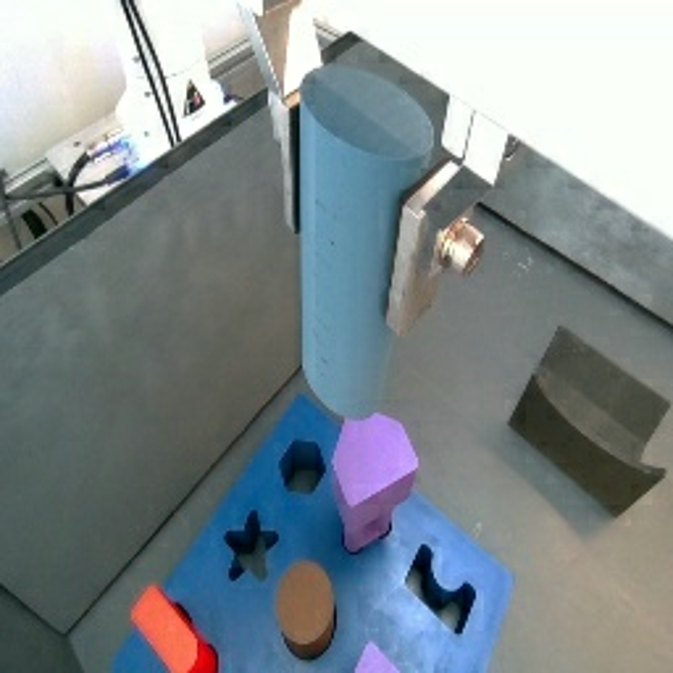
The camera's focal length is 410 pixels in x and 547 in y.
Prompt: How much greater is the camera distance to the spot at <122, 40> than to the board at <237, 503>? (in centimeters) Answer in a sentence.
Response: Seen from the camera, the spot at <122, 40> lies further off than the board at <237, 503> by about 12.3 cm.

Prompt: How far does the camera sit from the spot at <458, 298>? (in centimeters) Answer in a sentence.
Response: The camera sees the spot at <458, 298> at a depth of 54.0 cm.

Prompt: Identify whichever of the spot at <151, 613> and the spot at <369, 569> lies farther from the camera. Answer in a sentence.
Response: From the camera's viewpoint, the farther of the spot at <151, 613> and the spot at <369, 569> is the spot at <369, 569>.

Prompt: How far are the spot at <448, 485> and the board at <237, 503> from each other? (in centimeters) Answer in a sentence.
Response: The spot at <448, 485> and the board at <237, 503> sit about 21.2 cm from each other.

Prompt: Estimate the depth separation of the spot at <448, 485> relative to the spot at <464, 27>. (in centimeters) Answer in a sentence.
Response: From the viewpoint, the spot at <448, 485> is farther than the spot at <464, 27> by approximately 34.7 cm.

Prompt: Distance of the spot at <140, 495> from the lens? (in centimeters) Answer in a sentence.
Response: The range from the camera to the spot at <140, 495> is 39.3 cm.

